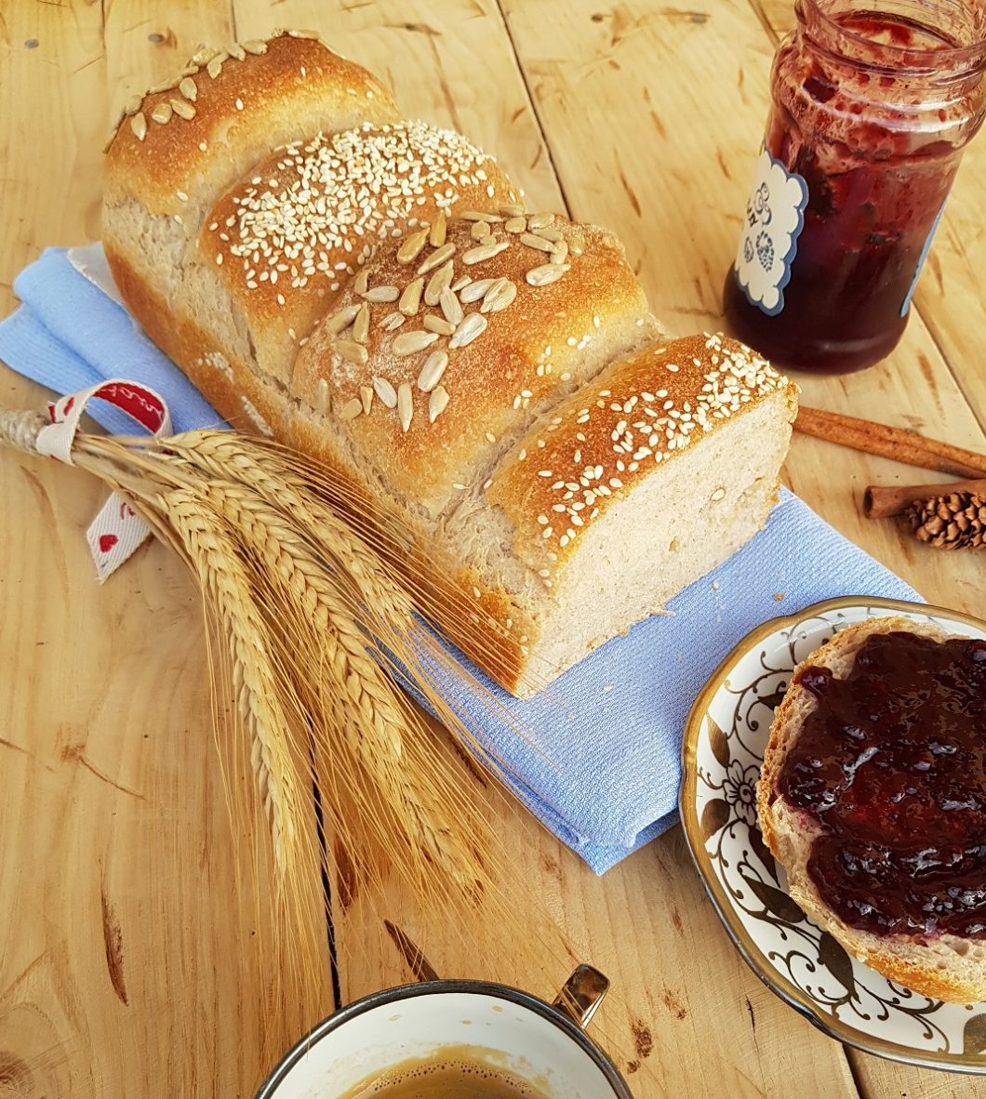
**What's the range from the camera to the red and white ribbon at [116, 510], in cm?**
50.5 cm from the camera.

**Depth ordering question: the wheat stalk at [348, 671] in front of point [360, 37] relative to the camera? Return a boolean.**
True

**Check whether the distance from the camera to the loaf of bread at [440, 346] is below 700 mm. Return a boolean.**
True

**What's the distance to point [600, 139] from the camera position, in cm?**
64.7 cm.

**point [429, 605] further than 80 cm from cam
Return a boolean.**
False

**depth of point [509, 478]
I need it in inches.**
17.7 in from the camera.

